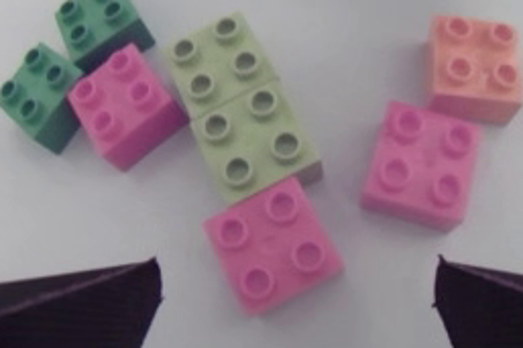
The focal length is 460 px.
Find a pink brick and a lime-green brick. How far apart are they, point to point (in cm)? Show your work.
Pink brick: at (277, 255), depth ≈ 12.8 cm
Lime-green brick: at (255, 145), depth ≈ 13.9 cm
Gap in the image plane ≈ 3.2 cm
Depth gap = 13.9 - 12.8 = 1.1 cm
Distance = √(gap in the image plane² + depth gap²) = √(3.2² + 1.1²) = 3.4 cm
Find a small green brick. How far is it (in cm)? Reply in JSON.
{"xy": [33, 94], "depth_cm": 15.5}
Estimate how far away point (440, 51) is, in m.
0.15
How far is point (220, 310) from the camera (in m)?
0.14
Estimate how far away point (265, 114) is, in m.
0.14
